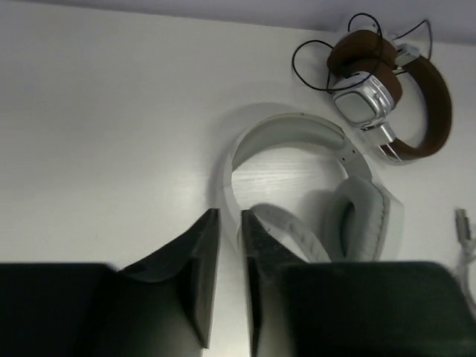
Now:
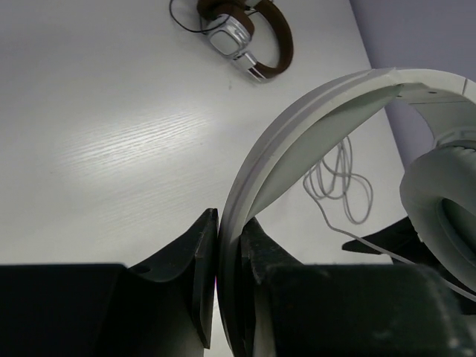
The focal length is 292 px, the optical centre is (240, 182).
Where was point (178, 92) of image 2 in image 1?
[278, 161]
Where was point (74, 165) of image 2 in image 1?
[123, 231]
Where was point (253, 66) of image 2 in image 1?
[389, 143]
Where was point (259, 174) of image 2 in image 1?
moved
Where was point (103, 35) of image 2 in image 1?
[205, 80]
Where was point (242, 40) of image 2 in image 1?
[381, 107]
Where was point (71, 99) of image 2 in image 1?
[147, 149]
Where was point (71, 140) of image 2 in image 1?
[130, 200]
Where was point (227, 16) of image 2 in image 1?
[368, 75]
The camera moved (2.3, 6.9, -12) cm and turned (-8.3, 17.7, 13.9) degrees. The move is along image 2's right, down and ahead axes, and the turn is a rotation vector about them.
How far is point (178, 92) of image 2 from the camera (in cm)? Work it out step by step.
Same point in image 1: (278, 161)
Lens distortion: small
Without the rotation = (278, 161) rotated by (8.3, -17.7, -13.9) degrees = (176, 120)
Parallax in y = 120 − 92 = 28 px
Pixels from centre = 120 − 182 = -62 px
Depth = (focal length × move down − pixels from centre × move ahead) / parallax = (292 × 6.9 − (-62) × (-12)) / 28 = (2014.8 − 744) / 28 = 1270.8 / 28 = 45.4 cm
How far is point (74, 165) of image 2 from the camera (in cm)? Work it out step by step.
Same point in image 1: (123, 231)
Lens distortion: small
Without the rotation = (123, 231) rotated by (8.3, -17.7, -13.9) degrees = (19, 237)
Parallax in y = 237 − 165 = 72 px
Pixels from centre = 237 − 182 = 55 px
Depth = (focal length × move down − pixels from centre × move ahead) / parallax = (292 × 6.9 − 55 × (-12)) / 72 = (2014.8 − (-660)) / 72 = 2674.8 / 72 = 37.2 cm
